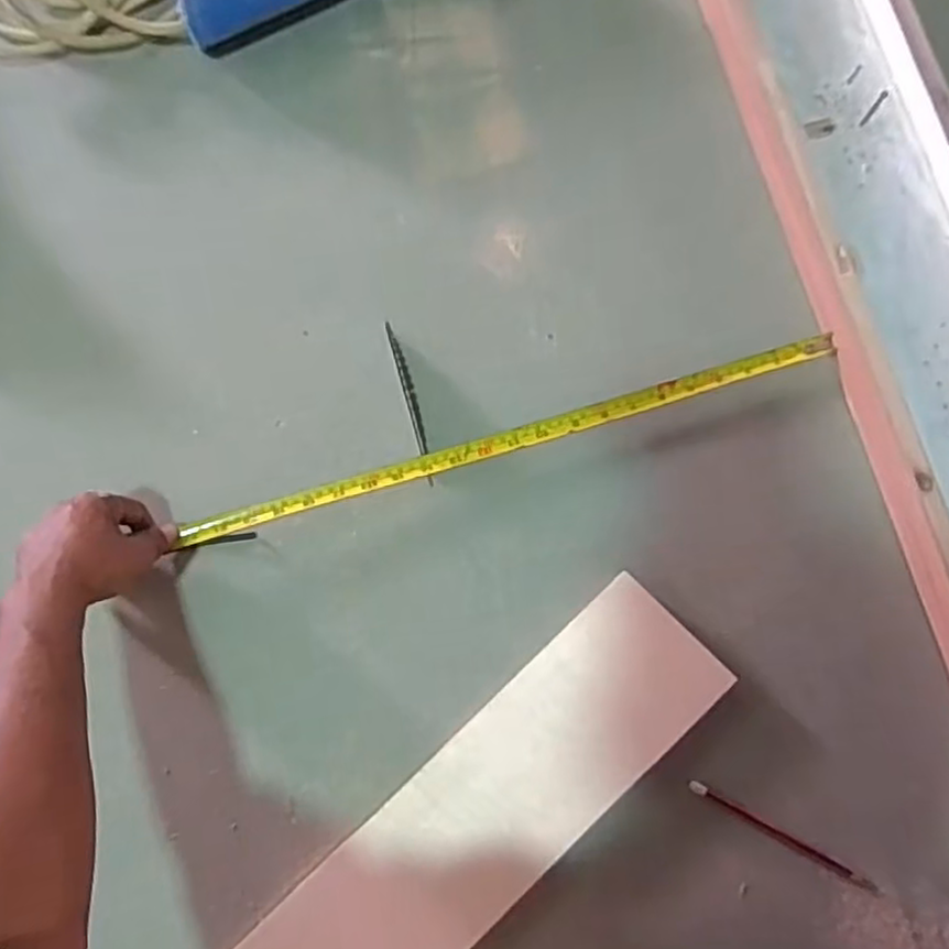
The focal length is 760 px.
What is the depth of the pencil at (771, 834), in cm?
58.2
